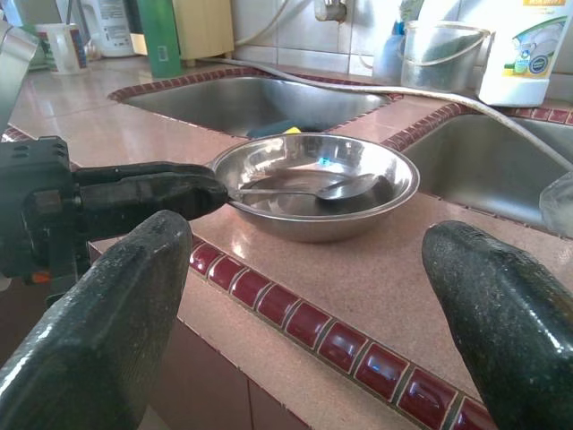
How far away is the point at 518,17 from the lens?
43.3 centimetres

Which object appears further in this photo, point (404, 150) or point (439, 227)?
point (404, 150)

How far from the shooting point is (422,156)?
437 millimetres

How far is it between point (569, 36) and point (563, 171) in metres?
0.186

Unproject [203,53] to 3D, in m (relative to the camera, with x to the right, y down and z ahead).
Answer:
(-0.178, -0.338, 0.781)

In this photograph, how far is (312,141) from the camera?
0.300 m

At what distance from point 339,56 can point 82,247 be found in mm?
673

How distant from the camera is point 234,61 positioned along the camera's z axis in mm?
820

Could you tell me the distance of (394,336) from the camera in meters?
0.157

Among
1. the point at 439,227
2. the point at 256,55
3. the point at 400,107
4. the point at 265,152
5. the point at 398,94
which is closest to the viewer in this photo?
the point at 439,227

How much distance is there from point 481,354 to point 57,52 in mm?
886

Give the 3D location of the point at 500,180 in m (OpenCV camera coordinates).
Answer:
(0.311, -0.041, 0.519)

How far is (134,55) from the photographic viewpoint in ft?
3.172

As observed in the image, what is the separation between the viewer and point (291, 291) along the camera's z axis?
184 millimetres

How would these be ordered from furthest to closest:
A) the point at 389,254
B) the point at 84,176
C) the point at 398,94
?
the point at 398,94 → the point at 389,254 → the point at 84,176

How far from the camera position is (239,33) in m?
0.857

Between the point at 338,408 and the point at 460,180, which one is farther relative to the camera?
the point at 460,180

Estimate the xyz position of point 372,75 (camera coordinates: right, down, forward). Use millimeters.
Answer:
(154, -235, 633)

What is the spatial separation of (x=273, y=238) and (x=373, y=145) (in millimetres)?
116

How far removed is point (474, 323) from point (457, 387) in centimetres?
7.9

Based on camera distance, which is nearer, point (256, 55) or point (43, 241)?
point (43, 241)

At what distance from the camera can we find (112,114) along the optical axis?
48.0cm

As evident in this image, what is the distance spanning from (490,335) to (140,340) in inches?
2.63
